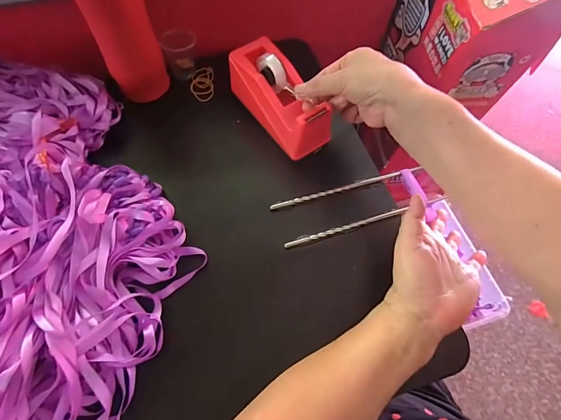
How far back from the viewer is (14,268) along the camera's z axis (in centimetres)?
29.5

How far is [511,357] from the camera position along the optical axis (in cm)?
106.9

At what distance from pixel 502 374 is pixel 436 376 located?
963 mm

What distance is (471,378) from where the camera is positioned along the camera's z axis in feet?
3.43

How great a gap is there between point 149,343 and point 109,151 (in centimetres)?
34.4

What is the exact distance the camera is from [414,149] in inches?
12.60

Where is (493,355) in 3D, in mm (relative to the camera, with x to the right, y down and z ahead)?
(676, 466, 1086)

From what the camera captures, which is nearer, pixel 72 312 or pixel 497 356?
pixel 72 312

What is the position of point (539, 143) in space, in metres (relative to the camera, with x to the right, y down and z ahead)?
(1.246, -0.325, 1.663)

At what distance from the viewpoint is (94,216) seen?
320 mm

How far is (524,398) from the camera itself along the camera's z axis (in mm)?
1023

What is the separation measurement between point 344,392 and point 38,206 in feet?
1.14

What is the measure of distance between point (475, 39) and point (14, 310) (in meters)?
0.55

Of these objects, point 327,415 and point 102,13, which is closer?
point 327,415

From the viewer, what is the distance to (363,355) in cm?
27.5

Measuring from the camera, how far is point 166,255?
33.4 cm

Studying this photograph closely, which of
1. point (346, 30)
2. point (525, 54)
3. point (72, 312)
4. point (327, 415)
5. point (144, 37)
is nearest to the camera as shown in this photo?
point (327, 415)

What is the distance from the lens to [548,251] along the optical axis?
273mm

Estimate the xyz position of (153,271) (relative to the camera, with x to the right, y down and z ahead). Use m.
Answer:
(-0.127, 0.061, 0.311)

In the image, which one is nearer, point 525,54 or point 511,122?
point 525,54

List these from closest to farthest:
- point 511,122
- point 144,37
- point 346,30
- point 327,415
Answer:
point 327,415 < point 144,37 < point 346,30 < point 511,122

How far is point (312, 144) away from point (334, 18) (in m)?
0.45

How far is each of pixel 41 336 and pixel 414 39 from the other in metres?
0.60
